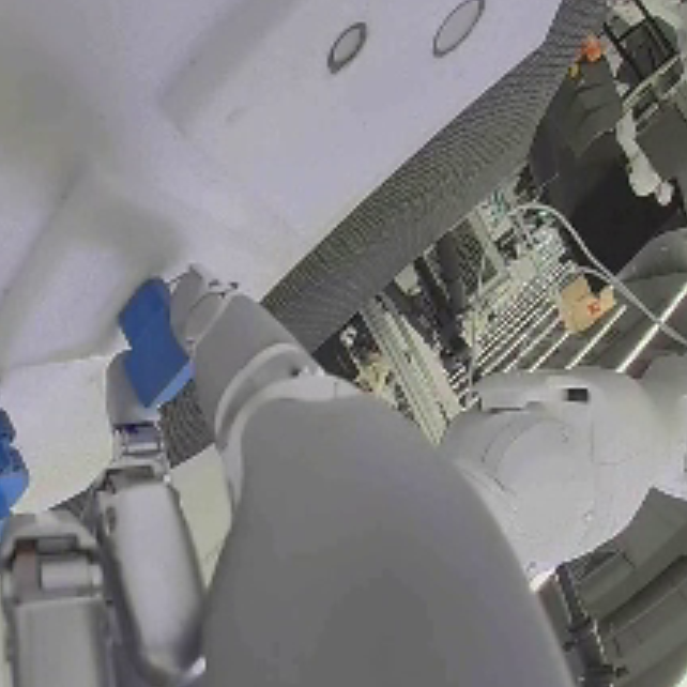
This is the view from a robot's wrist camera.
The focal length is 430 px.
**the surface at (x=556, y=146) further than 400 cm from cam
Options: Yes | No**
No

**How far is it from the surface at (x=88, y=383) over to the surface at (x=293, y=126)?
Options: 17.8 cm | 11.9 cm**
11.9 cm

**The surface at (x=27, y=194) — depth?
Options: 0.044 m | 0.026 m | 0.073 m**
0.073 m

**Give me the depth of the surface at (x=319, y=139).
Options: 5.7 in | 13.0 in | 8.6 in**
5.7 in

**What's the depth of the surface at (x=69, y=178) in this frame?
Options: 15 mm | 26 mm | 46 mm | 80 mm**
80 mm

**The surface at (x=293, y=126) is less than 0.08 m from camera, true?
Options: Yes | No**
No

